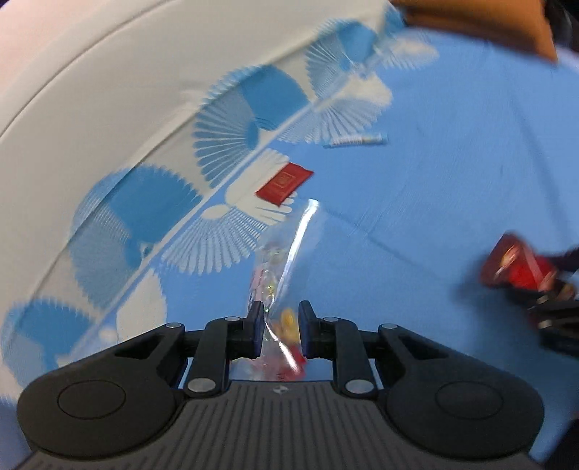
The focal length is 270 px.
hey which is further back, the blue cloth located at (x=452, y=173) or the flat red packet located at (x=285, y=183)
The flat red packet.
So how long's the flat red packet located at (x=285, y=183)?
81 mm.
